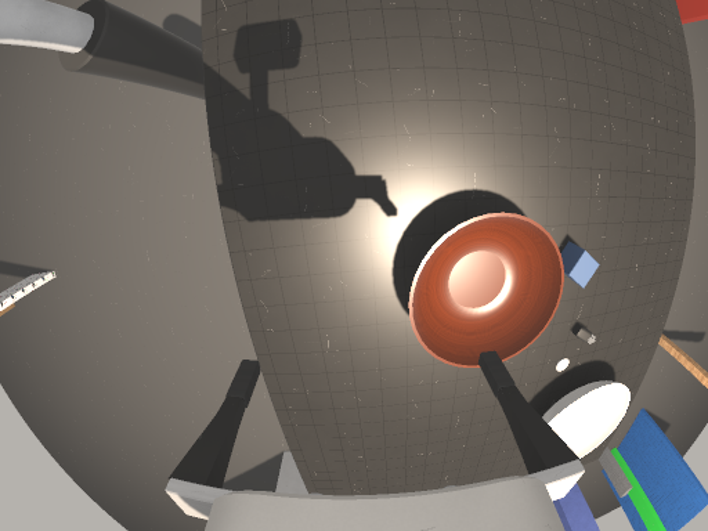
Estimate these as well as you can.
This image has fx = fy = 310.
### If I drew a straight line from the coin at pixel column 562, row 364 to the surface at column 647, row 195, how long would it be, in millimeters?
244

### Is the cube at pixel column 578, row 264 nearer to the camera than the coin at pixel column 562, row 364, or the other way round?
cube

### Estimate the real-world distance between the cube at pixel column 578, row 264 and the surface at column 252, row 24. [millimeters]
383

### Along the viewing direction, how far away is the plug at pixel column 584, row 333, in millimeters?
306

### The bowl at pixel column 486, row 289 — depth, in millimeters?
296

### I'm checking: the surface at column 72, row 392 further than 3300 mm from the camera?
no

